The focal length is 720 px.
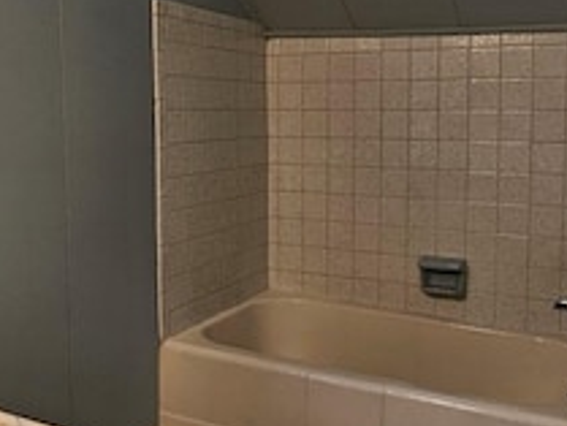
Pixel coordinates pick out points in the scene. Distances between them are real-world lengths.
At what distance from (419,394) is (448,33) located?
1372mm

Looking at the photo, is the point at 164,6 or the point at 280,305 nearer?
the point at 164,6

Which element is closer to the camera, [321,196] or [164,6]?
[164,6]

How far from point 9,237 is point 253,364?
2.92 ft

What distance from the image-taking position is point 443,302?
2.87 m

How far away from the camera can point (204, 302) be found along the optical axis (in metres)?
2.72

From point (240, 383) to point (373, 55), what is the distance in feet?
4.46

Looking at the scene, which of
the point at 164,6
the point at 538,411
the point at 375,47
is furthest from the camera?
the point at 375,47

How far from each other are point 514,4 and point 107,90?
4.68ft

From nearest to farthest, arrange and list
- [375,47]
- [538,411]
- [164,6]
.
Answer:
[538,411]
[164,6]
[375,47]

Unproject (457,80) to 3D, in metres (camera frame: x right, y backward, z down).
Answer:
(0.67, -2.72, -0.52)

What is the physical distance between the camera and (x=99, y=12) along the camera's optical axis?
209cm

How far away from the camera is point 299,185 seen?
3.05 m

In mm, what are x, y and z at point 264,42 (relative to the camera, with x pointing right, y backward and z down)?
(-76, -2969, -722)

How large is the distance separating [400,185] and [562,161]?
623 mm

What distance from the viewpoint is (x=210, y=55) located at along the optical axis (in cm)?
260

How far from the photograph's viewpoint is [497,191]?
2718 mm

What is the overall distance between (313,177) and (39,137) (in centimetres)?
133

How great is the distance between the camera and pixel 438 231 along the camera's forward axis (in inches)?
112

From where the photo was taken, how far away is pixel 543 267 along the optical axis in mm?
2675

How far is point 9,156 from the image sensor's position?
1.87 m

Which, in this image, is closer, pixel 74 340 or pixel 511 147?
pixel 74 340

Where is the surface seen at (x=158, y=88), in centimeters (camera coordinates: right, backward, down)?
(-41, -236, -42)
